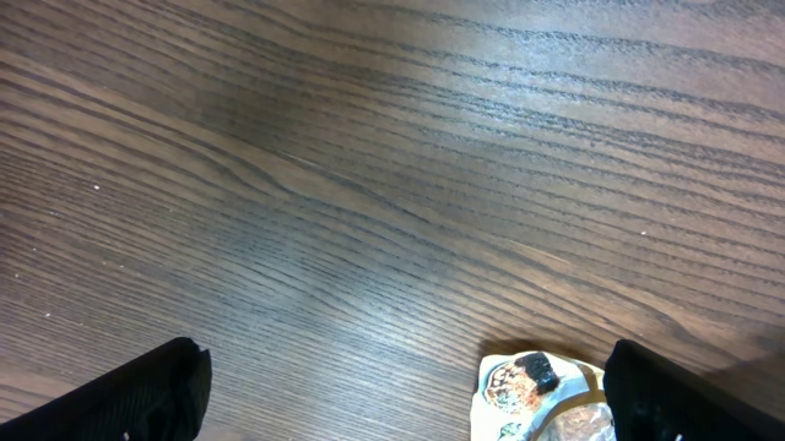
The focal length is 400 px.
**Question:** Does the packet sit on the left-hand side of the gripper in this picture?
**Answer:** no

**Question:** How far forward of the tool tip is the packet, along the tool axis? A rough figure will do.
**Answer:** 3 inches

